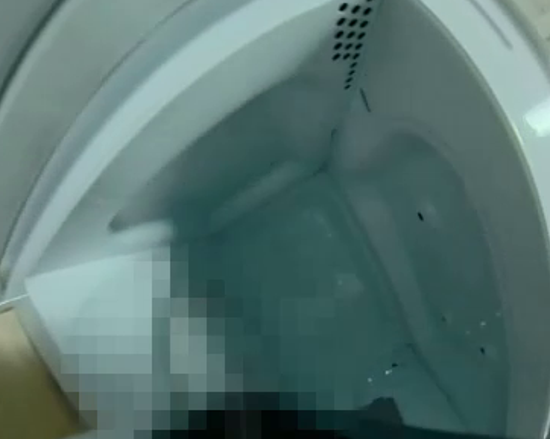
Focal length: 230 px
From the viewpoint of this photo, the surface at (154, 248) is 0.167 m away.
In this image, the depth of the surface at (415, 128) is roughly 0.090 m.
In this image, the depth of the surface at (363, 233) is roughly 0.283 m.
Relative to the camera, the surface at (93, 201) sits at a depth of 0.070 m.
